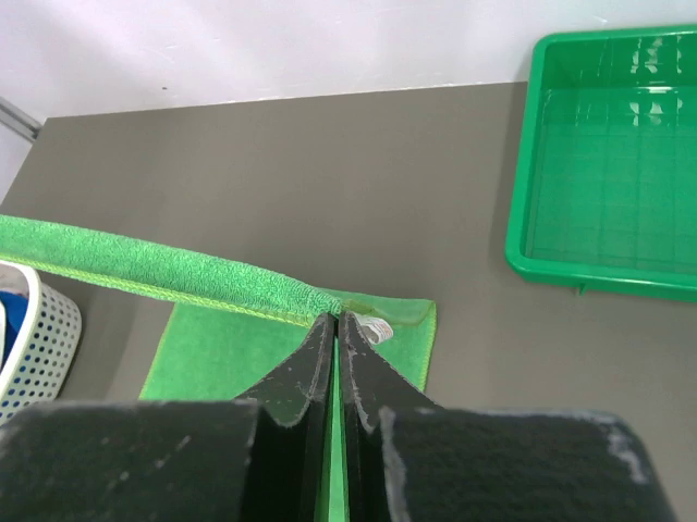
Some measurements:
Length of the straight line joining the spot at column 141, row 81 and the spot at column 625, row 174 in meters?
0.612
Hey, which is nearer the camera, the spot at column 625, row 174 or the spot at column 141, row 81?
spot at column 625, row 174
Is the spot at column 684, row 350 more than 0.25 m from where the picture was taken?
yes
